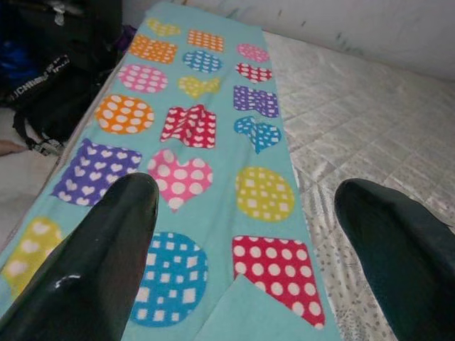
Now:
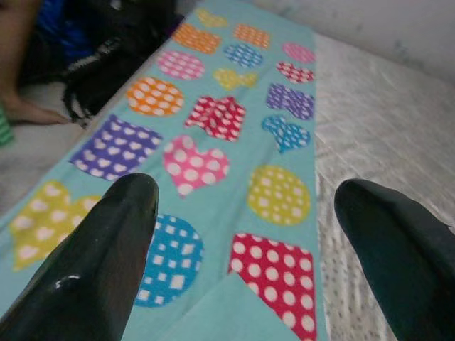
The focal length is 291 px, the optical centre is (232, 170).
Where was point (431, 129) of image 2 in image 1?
[382, 111]
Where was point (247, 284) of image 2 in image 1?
[254, 284]
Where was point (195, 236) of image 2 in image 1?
[196, 248]
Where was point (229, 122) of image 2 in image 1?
[203, 130]
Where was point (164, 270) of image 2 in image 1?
[174, 286]
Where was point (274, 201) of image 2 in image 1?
[261, 200]
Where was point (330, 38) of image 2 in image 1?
[278, 35]
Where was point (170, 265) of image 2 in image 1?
[178, 280]
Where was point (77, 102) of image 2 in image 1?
[30, 127]
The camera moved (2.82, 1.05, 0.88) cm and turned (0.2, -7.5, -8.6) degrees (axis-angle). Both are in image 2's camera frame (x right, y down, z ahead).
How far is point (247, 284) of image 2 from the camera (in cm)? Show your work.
Match in image 1: (254, 284)
Lens distortion: small
Corrected for the turn = (254, 284) rotated by (-0.2, 7.5, 8.6) degrees = (275, 292)
Shift in x = 275 − 247 = 28 px
Pixels from centre = 275 − 232 = 43 px
Depth = (focal length × move right − pixels from centre × move ahead) ÷ shift = (291 × 2.82 − 43 × 0.88) ÷ 28 = (820.62 − 37.84) ÷ 28 = 782.78 ÷ 28 = 28.0 cm
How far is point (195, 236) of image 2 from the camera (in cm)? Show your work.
Match in image 1: (196, 248)
Lens distortion: small
Corrected for the turn = (196, 248) rotated by (-0.2, 7.5, 8.6) degrees = (223, 245)
Shift in x = 223 − 195 = 28 px
Pixels from centre = 223 − 232 = -9 px
Depth = (focal length × move right − pixels from centre × move ahead) ÷ shift = (291 × 2.82 − (-9) × 0.88) ÷ 28 = (820.62 − (-7.92)) ÷ 28 = 828.54 ÷ 28 = 29.6 cm
